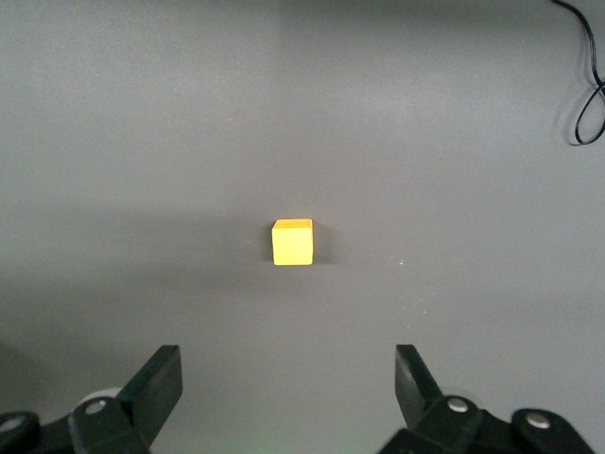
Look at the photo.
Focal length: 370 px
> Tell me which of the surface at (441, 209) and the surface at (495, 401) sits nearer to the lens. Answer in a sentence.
The surface at (441, 209) is nearer.
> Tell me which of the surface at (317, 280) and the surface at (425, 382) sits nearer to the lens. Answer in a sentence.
The surface at (425, 382) is nearer.
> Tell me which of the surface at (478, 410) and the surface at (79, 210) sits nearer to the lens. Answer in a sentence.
The surface at (478, 410) is nearer.
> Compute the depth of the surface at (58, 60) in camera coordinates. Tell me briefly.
Maybe 47.2 cm.
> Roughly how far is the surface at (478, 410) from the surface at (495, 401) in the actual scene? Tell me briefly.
Around 59.7 cm.
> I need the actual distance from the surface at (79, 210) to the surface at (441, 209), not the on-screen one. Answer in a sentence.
It comes to 51.6 cm.
